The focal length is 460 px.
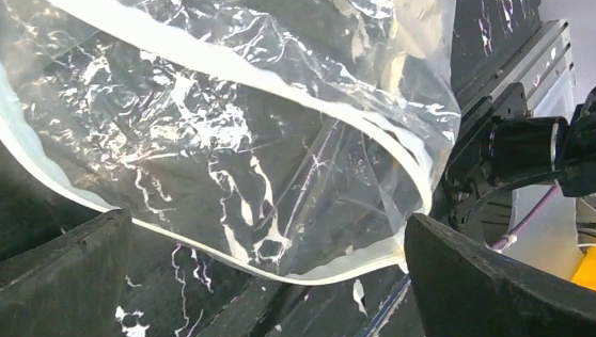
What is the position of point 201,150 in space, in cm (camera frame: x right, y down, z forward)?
(-4.7, -0.8, 22.1)

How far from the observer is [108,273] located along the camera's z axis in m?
0.129

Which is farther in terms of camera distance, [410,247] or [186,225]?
[186,225]

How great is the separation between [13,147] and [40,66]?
0.033 metres

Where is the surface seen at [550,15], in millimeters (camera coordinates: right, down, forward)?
(335, -204, 626)

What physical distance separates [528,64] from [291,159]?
404 millimetres

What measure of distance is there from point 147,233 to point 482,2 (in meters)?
0.399

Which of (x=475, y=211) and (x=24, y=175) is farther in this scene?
(x=475, y=211)

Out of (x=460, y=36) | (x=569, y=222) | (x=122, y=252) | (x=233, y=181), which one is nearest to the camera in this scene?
(x=122, y=252)

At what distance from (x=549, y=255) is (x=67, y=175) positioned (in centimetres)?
60.5

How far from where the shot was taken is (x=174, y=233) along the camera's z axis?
211 mm

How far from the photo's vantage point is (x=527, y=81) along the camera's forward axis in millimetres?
543

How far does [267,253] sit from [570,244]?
588 millimetres

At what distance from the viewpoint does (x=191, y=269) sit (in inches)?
8.59

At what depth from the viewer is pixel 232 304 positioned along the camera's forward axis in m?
0.240

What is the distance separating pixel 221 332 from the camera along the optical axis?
235 mm

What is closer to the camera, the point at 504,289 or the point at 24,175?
the point at 504,289

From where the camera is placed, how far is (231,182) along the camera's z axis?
235 mm

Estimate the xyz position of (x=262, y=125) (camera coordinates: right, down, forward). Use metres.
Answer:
(-0.020, -0.023, 0.250)

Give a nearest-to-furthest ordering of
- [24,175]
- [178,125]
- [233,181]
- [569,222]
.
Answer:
[24,175]
[178,125]
[233,181]
[569,222]

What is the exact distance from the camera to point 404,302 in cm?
35.4

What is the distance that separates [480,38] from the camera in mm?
451

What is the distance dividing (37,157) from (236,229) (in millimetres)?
103
